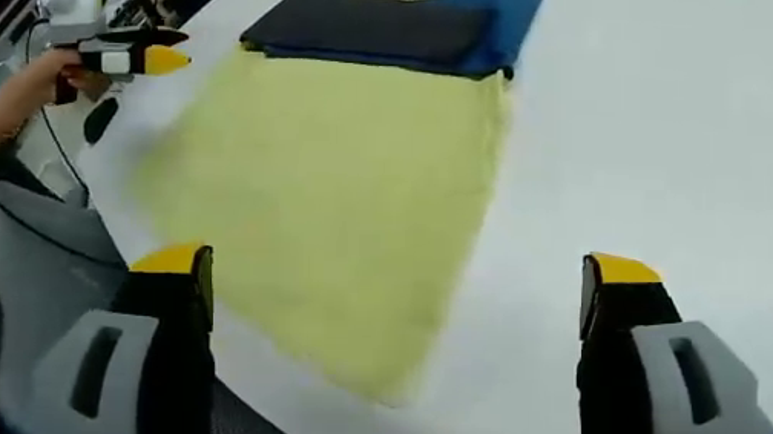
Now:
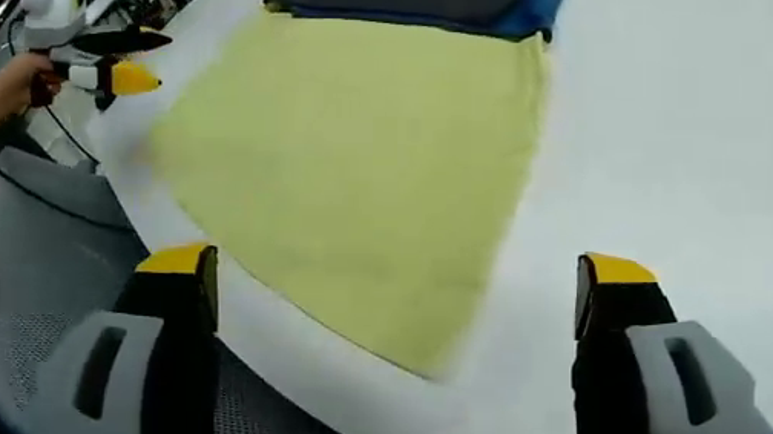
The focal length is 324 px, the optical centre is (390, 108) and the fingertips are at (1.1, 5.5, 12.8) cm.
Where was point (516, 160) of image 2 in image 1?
[472, 201]
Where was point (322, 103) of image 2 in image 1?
[292, 146]
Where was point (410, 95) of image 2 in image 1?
[373, 139]
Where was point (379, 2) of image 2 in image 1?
[347, 41]
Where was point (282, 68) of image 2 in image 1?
[256, 110]
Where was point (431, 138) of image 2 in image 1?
[392, 182]
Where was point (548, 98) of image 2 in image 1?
[506, 139]
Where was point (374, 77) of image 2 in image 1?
[340, 120]
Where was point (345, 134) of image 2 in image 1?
[313, 177]
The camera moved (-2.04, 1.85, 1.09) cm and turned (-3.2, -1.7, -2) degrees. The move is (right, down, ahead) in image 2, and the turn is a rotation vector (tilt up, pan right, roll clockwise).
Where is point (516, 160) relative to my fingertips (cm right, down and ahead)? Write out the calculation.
Match in image 1: (472, 201)
Lens distortion: too large to triangulate
Estimated depth ≈ 18.1 cm
Right of the camera ≈ 7.5 cm
Down from the camera ≈ 3.1 cm
From the fingertips = (right, down, depth) - fingertips = (7.5, 3.1, 18.1) - (1.1, 5.5, 12.8) = (6.4, -2.4, 5.3) cm
Would closing now pinch that exact spot? no
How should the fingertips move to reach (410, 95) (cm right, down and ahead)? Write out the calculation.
Match in image 1: (373, 139)
Lens distortion: small
Without the rotation = (373, 139) rotated by (3.2, 1.7, 2) degrees = (382, 120)
Shift in x = 382 - 410 = -28 px
Pixels from centre = 382 - 390 = -8 px
Depth = (focal length * move right - pixels from centre * move ahead) / shift = (324 * (-2.04) - (-8) * 1.09) / (-28) = (-660.96 - (-8.72)) / (-28) = -652.24 / (-28) = 23.3 cm
Right of the camera = (x - centre x) * depth / focal length = (410 - 390) * 23.3 / 324 = 1.4 cm
Down from the camera = (y - centre y) * depth / focal length = (95 - 108) * 23.3 / 324 = -0.9 cm
From the fingertips = (right, down, depth) - fingertips = (1.4, -0.9, 23.3) - (1.1, 5.5, 12.8) = (0.3, -6.4, 10.5) cm
Would closing now pinch that exact spot? no
